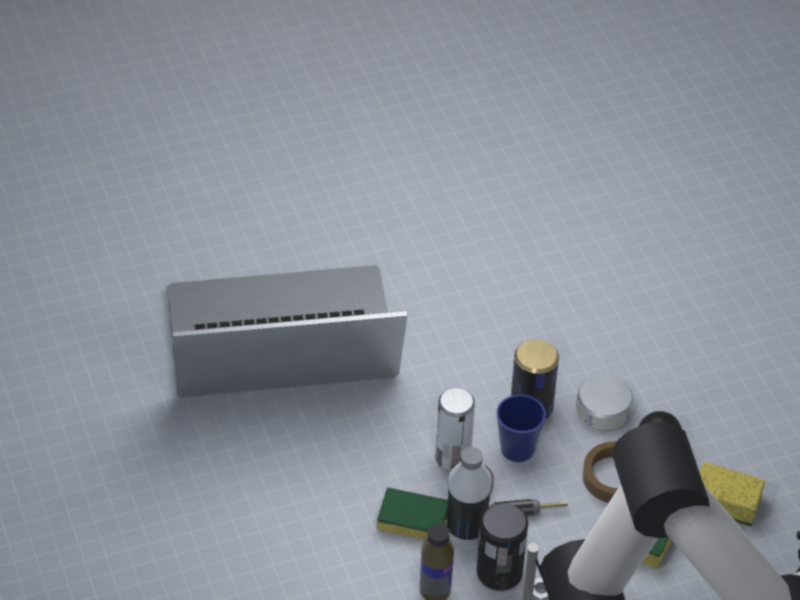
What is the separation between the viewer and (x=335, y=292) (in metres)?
3.445

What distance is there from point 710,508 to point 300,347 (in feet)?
2.406

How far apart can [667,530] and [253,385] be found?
0.800 metres

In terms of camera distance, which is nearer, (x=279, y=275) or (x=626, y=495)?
(x=626, y=495)

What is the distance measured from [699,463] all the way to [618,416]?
13.7cm

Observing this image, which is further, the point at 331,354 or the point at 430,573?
the point at 331,354

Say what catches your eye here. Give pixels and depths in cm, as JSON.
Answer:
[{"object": "bottle", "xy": [467, 497], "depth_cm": 305.1}, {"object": "sponge", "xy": [734, 491], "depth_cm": 316.0}]

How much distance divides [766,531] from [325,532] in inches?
24.95

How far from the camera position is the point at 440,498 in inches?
124.36

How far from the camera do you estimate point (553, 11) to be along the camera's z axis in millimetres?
3932

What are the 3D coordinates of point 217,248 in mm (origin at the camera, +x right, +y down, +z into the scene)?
(-292, -82, 3520)

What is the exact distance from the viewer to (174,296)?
11.259 feet

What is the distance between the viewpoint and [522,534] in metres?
3.004

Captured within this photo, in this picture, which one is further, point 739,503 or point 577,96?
point 577,96

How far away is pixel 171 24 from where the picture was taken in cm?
388.6

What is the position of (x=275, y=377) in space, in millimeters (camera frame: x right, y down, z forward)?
(-186, 116, 3288)

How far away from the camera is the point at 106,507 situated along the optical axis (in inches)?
124.73

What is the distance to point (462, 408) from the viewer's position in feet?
10.279
